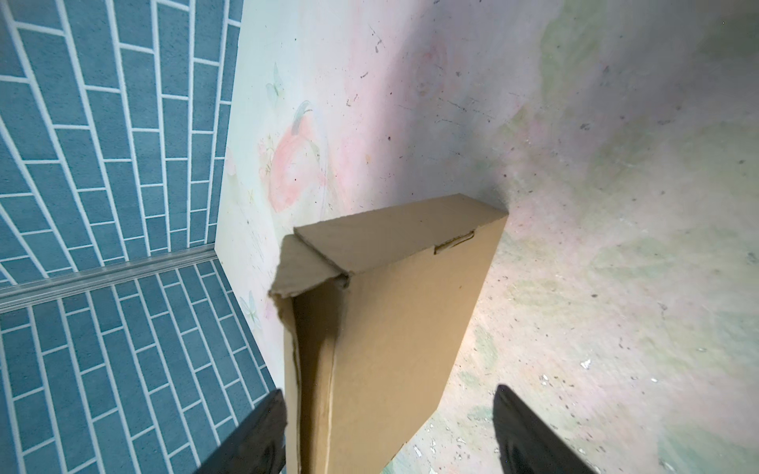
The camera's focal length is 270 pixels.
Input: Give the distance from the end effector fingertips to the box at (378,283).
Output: 3.9 cm
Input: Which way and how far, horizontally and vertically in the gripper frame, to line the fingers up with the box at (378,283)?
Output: 0.2 cm left; 3.0 cm up
